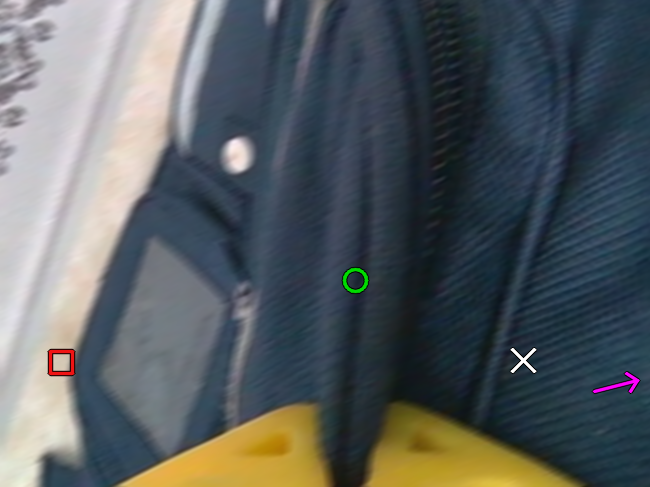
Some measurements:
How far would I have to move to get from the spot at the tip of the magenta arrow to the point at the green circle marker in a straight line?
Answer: 3.2 cm
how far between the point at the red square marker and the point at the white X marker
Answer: 47.0 cm
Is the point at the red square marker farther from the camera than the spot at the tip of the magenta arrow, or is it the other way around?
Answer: the point at the red square marker
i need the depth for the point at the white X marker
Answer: 9.1 cm
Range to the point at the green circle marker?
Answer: 8.6 cm
